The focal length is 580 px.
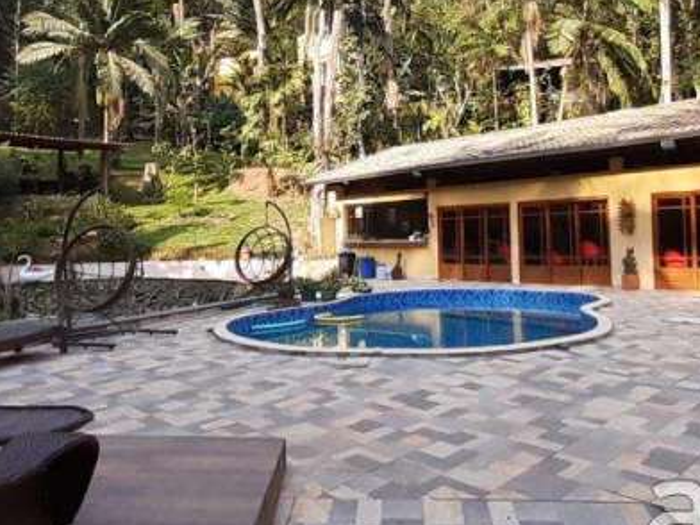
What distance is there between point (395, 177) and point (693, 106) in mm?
8098

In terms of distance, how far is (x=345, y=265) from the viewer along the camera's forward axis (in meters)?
16.3

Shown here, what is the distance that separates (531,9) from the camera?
60.4 ft

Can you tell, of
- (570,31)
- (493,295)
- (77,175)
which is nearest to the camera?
(493,295)

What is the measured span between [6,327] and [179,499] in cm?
722

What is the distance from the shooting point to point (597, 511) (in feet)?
10.3

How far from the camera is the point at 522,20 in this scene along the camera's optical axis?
19.6m

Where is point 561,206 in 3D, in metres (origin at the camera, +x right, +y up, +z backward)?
(5.12, 1.37, -13.62)

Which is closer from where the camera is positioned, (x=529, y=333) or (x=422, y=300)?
(x=529, y=333)

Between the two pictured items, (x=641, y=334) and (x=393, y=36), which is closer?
(x=641, y=334)

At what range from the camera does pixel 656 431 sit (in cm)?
422

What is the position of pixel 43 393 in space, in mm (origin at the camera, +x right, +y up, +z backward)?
(-2945, -1247, -6023)

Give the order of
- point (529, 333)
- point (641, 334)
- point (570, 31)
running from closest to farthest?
point (641, 334) → point (529, 333) → point (570, 31)

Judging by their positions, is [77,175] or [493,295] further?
[77,175]

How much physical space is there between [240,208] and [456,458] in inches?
806

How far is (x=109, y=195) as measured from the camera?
23.8 meters

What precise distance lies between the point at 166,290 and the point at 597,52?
1671 cm

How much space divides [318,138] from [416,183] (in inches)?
216

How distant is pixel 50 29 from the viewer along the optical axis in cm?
2329

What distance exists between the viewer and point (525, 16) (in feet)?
61.2

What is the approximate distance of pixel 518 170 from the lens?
46.8 ft

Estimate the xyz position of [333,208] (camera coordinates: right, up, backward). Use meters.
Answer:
(-0.52, 1.90, -19.84)

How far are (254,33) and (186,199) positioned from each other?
967 cm
